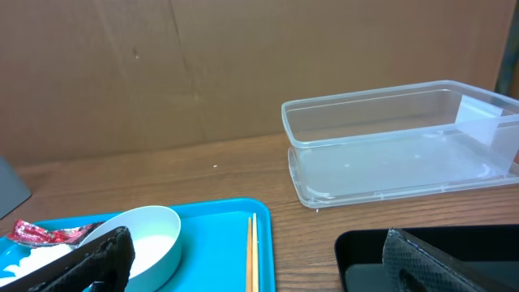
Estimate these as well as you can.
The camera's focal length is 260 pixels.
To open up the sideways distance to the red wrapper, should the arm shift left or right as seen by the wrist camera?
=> Right
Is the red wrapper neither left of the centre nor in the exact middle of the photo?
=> No
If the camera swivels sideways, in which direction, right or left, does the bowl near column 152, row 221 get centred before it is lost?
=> Left
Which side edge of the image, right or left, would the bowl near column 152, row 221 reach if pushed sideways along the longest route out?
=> Right
